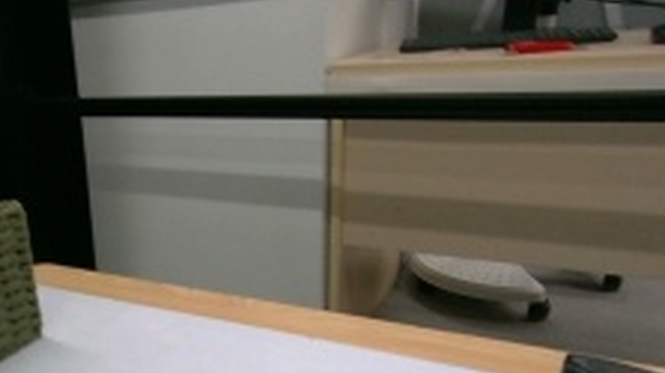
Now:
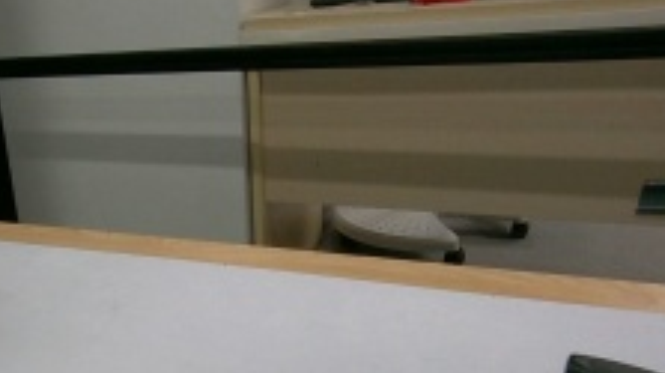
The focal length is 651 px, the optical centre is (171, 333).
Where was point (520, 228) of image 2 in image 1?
[613, 281]
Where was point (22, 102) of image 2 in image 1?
[105, 137]
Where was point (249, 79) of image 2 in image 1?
[332, 123]
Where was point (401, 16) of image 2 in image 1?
[494, 66]
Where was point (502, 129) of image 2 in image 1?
[599, 184]
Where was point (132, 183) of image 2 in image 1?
[209, 220]
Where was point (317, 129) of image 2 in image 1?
[400, 175]
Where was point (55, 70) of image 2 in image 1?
[140, 111]
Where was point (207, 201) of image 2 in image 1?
[283, 242]
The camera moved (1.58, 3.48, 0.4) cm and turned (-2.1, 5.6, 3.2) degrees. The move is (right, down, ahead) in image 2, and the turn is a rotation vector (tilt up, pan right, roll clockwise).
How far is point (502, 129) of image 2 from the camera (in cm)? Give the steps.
Same point in image 1: (599, 184)
Lens distortion: small
Corrected for the turn = (599, 184) rotated by (2.1, -5.6, -3.2) degrees = (508, 147)
Parallax in y = 147 - 129 = 18 px
Pixels from centre = 147 - 333 = -186 px
Depth = (focal length × move down - pixels from centre × move ahead) / parallax = (651 × 3.48 - (-186) × 0.4) / 18 = (2265.48 - (-74.4)) / 18 = 2339.88 / 18 = 130.0 cm
